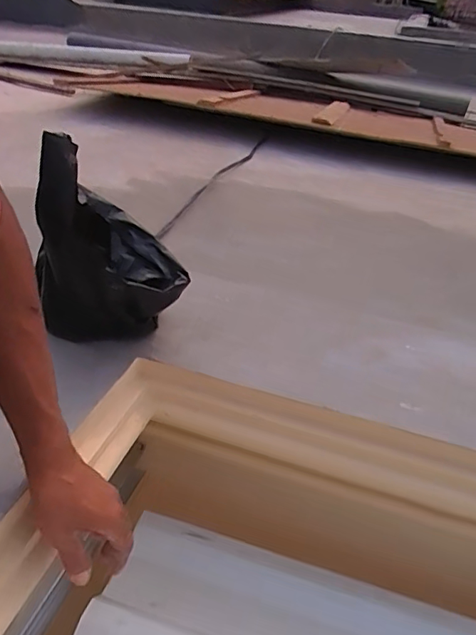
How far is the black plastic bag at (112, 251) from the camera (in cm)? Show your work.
Opposite edges: (42, 135), (180, 296)
Real size ≈ 25.7 cm
Size in the image = √((180 - 42)² + (296 - 135)²) = 212 px
Focal length ≈ 510 px
Distance from the camera = focal length · real size / size in the image = 510 · 25.7 / 212 = 61.8 cm
